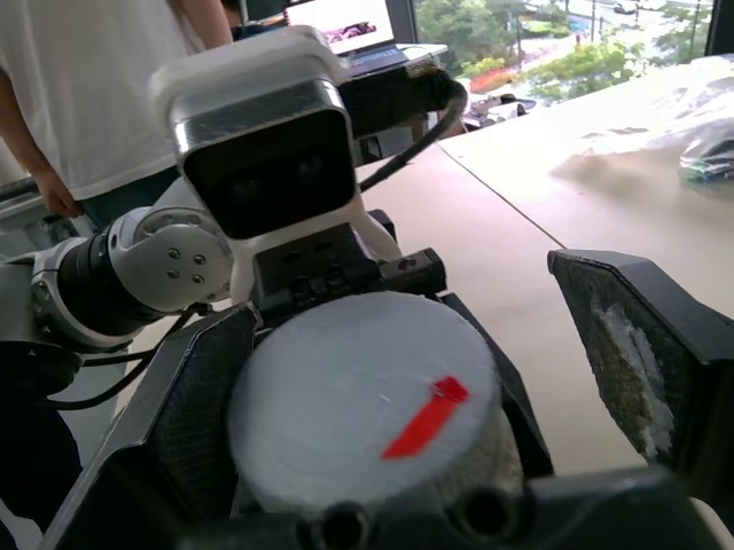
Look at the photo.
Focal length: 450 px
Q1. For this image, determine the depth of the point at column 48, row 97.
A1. 0.873 m.

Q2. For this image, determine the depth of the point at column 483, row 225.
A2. 0.475 m.

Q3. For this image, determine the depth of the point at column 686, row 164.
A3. 0.417 m.

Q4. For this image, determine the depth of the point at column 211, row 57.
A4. 0.106 m.

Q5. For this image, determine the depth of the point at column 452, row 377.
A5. 0.079 m.

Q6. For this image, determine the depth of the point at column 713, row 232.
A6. 0.350 m.

